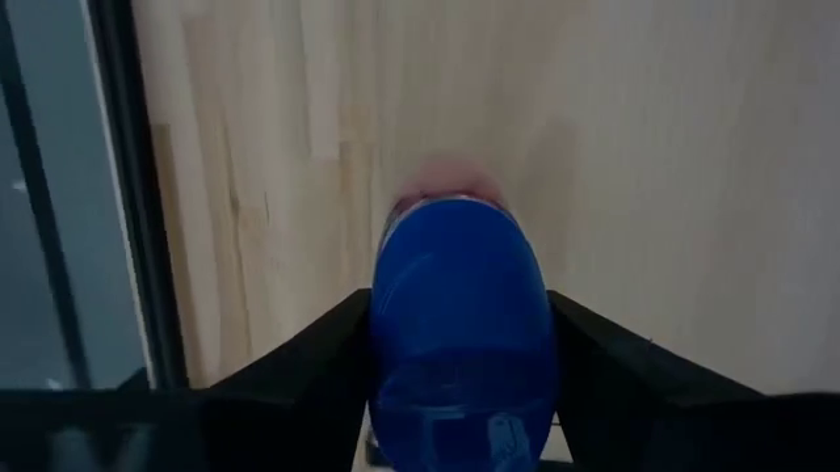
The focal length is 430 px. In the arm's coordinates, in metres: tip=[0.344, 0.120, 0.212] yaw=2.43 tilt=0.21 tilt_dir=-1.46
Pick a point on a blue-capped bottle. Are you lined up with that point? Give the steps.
Blue-capped bottle: pixel (458, 327)
Spot straight below the gripper: (462, 314)
Gap right in the image ≈ 0.001 m
Gap up in the image ≈ 0.008 m (measured in the arm's xy plane; from this camera angle, the point appears below the landing spot)
Image right, in the arm's axes = (cos(yaw), sin(yaw)) = (cos(2.43), sin(2.43)) = (-0.757, 0.653)
Image up, in the arm's axes = (-sin(yaw), cos(yaw)) = (-0.653, -0.757)
Move = gap right · image right + gap up · image up = 0.001 · (-0.757, 0.653) + 0.008 · (-0.653, -0.757) = (-0.006, -0.005) m
Goal = tip + move = (0.344, 0.120) + (-0.006, -0.005) = (0.338, 0.115) m
Distance to move = √((-0.006)² + (-0.005)²) = 0.008 m
Lined up (within 0.02 m)? 0.008 < 0.02, so yes
